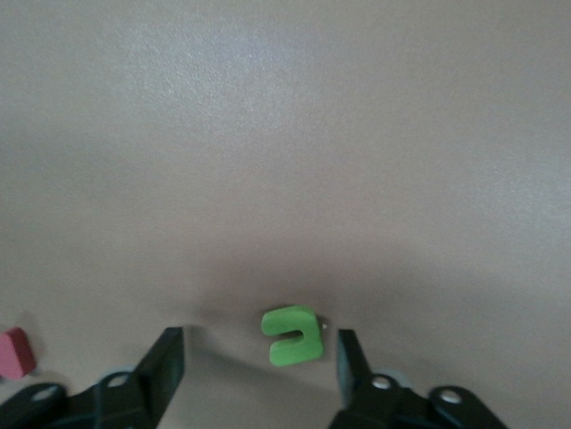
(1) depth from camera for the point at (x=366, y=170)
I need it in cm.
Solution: 15.8 cm
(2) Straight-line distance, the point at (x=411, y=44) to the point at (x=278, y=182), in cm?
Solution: 8.3 cm
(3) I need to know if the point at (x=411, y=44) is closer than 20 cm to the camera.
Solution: yes
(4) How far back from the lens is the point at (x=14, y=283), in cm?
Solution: 16.4 cm
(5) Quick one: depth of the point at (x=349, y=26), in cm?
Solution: 15.3 cm
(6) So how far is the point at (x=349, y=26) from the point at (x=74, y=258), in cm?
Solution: 16.0 cm
